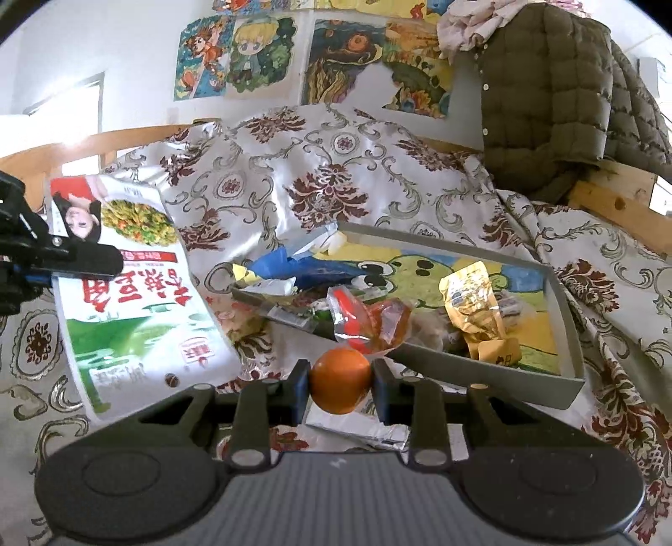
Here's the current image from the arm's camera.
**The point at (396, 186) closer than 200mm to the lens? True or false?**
false

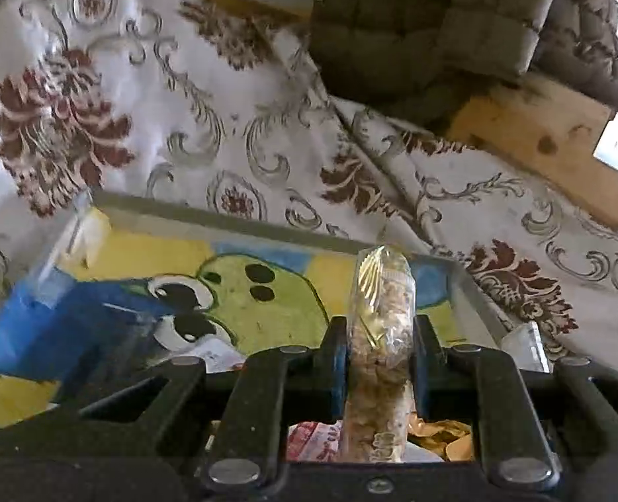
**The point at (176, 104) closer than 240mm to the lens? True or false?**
false

